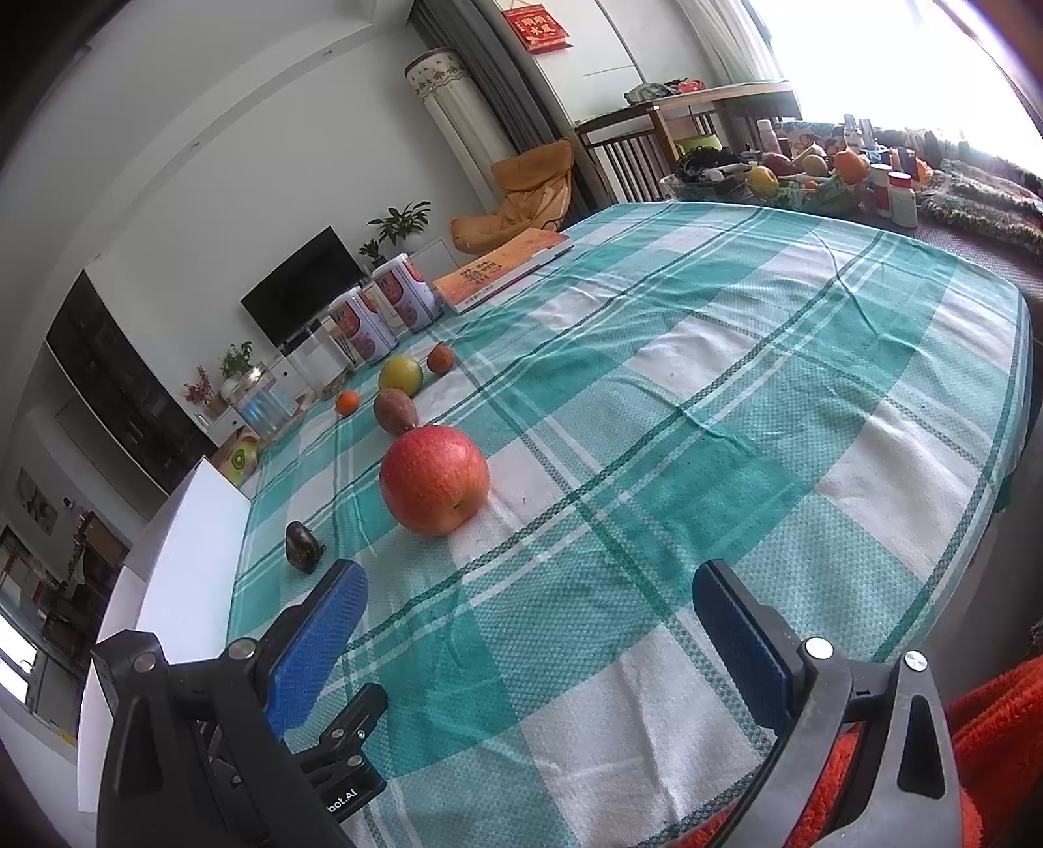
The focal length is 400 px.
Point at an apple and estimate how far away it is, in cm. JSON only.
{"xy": [432, 472], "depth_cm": 21.8}
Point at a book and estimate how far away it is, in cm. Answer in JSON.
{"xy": [472, 284], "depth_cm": 56.6}
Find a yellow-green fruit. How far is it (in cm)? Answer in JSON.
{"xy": [403, 375], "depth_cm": 41.2}
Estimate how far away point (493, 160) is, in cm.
220.3
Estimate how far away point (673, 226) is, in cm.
45.9
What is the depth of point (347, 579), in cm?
10.0
